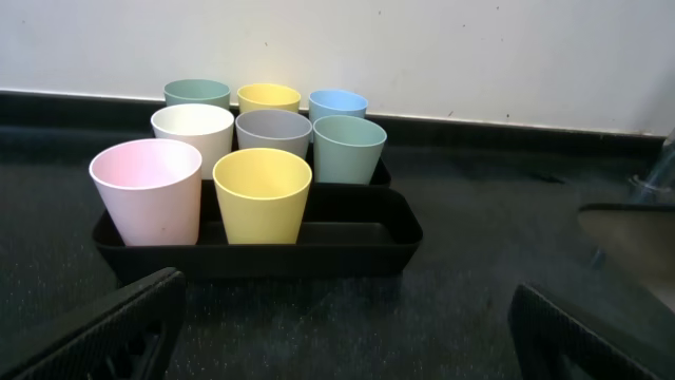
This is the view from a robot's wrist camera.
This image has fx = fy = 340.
To keep the pink cup at pixel column 146, row 170 from colliding with the teal cup at pixel column 343, row 146, which sideways direction in the image should it not be moved, left or right? Answer: Right
Going to the yellow cup at pixel column 261, row 174 after the pink cup at pixel column 146, row 170, would the gripper head right or left? Answer: Right
